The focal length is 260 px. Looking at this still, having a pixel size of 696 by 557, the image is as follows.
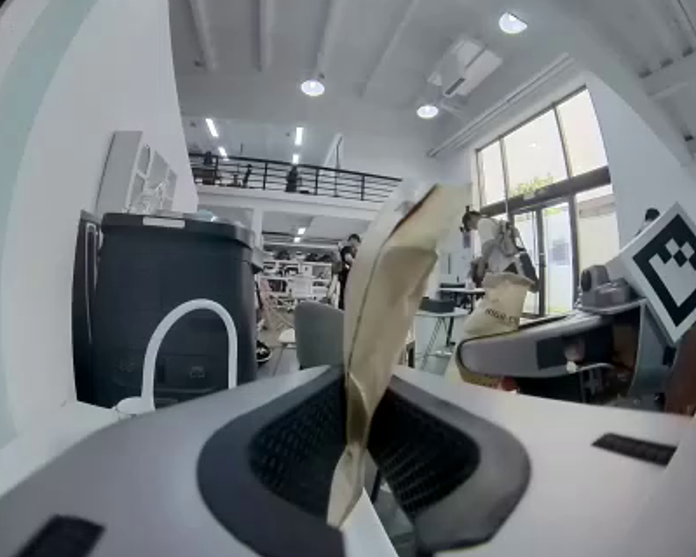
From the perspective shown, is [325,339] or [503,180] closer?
[325,339]

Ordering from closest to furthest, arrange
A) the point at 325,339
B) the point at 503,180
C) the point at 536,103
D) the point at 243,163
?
the point at 325,339, the point at 536,103, the point at 503,180, the point at 243,163

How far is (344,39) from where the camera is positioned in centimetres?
371.7

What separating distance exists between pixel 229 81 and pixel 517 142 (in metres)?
6.59

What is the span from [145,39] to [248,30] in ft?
11.33

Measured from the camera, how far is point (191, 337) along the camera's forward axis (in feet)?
2.48

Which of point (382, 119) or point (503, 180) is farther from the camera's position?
point (382, 119)

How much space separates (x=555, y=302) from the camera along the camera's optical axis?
13.774ft

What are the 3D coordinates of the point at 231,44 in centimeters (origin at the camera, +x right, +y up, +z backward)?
(-243.9, 464.5, -381.1)

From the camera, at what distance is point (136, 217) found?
0.64 meters

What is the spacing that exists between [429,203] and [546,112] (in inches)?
239.73

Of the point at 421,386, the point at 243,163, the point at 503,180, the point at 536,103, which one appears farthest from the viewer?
the point at 243,163

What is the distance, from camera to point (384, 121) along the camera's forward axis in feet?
18.81

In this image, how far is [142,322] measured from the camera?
0.70 metres

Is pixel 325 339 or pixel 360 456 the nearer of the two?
pixel 360 456

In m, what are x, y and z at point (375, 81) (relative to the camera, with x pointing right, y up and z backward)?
(0.614, 4.285, -4.749)

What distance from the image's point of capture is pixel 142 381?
2.295 feet

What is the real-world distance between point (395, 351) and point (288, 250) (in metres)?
6.34

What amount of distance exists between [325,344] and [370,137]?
6329 mm

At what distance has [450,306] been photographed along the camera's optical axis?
1.72 metres

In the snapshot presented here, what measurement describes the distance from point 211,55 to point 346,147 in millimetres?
3705

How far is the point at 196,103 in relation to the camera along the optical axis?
4595 mm

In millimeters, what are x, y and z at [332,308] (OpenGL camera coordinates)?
(-52, -98, -872)
